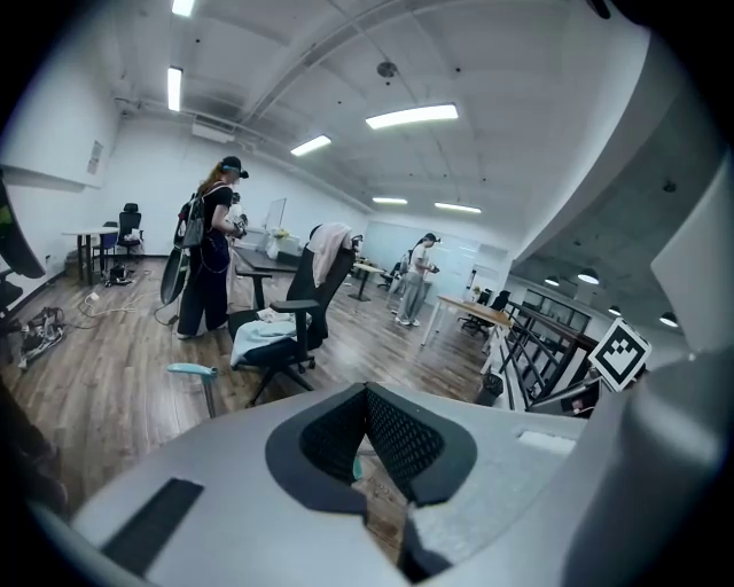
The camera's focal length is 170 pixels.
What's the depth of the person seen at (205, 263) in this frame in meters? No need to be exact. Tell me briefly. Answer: Approximately 1.0 meters.
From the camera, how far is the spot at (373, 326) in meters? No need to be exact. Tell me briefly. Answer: Somewhere near 2.6 meters.
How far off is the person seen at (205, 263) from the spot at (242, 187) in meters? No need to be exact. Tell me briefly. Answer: Approximately 3.9 meters.
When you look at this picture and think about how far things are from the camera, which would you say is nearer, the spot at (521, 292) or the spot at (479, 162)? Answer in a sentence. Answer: I'd say the spot at (479, 162).
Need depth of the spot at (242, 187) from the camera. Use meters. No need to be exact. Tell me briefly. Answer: Maybe 3.4 meters.
